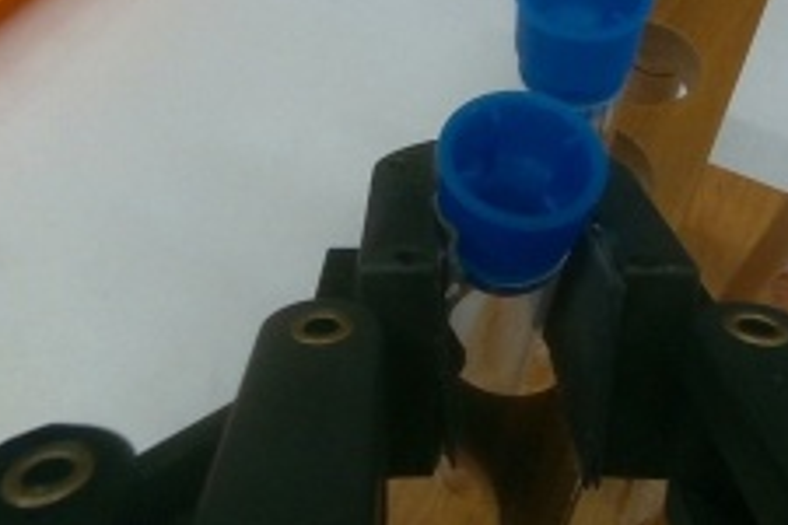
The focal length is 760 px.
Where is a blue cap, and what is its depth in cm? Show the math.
Location: (520, 155)
Endpoints: (521, 92), (521, 288)
Apparent size = 288 - 92 = 196 px
Actual size ≈ 2.2 cm
Distance = focal length · actual size / apparent size = 760 · 2.2 / 196 = 8.5 cm
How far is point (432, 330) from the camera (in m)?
0.076
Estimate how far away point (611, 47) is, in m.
0.073
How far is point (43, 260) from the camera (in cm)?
21.5
